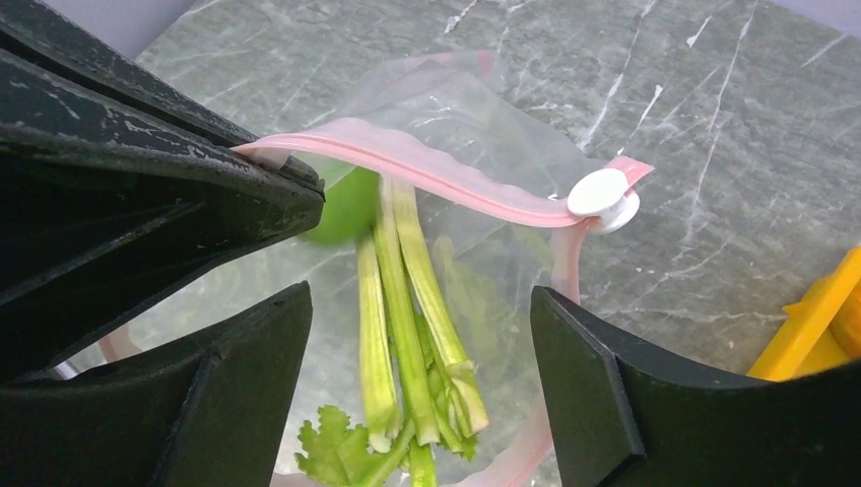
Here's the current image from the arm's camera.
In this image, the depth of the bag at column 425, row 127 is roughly 44.0 centimeters.
